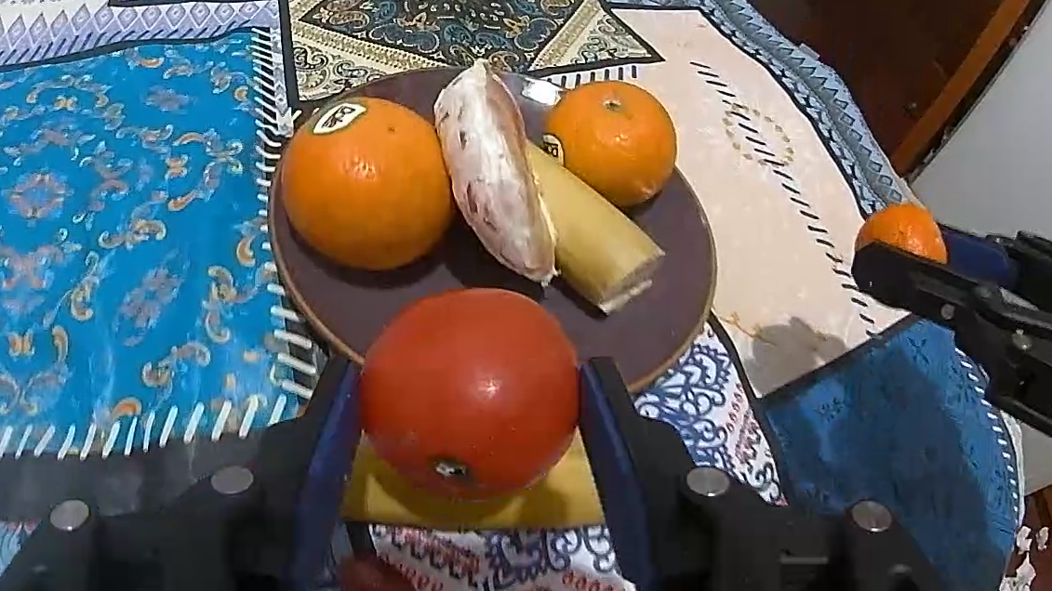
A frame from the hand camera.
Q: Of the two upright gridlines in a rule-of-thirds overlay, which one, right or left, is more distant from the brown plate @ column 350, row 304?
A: right
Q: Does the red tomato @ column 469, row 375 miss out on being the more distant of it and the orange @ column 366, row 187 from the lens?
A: yes
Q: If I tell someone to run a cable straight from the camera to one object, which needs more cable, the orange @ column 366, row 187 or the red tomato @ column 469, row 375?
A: the orange
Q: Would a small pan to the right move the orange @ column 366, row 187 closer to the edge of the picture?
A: yes
